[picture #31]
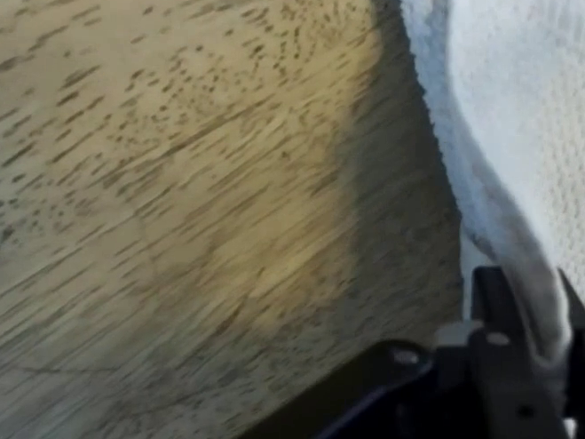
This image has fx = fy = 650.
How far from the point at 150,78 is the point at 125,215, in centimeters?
3.3 cm
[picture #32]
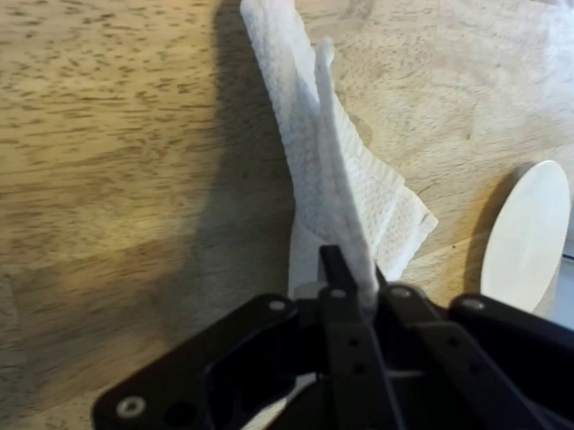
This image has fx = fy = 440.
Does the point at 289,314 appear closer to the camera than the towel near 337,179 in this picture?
yes
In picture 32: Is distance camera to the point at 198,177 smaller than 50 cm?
yes
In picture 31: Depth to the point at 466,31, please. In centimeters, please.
17.6 cm
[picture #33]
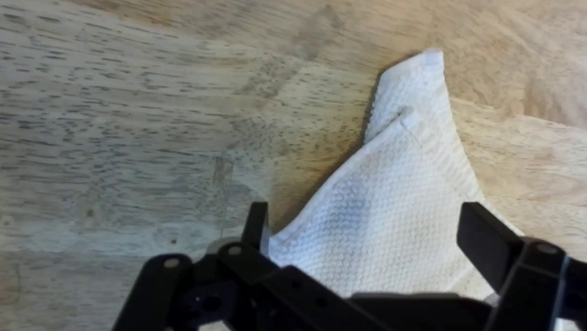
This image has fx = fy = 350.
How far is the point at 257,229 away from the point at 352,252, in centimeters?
12.8 cm
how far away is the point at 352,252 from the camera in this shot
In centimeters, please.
24.1 cm
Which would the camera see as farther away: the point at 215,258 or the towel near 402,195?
the towel near 402,195
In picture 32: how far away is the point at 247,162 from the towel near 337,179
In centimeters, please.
6.3 cm
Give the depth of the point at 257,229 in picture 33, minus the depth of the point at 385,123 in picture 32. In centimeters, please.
-15.0 cm
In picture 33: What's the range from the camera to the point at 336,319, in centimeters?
7.7 cm
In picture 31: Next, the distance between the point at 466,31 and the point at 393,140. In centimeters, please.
3.7 cm
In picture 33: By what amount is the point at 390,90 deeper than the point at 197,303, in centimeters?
10.4 cm
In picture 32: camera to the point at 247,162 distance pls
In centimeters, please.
22.0 cm
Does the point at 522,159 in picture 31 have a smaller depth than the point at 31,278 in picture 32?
no
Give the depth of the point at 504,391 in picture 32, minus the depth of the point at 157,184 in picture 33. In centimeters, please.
-11.8 cm
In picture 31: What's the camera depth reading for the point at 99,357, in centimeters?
17.1 cm
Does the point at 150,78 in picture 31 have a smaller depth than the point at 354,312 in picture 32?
no
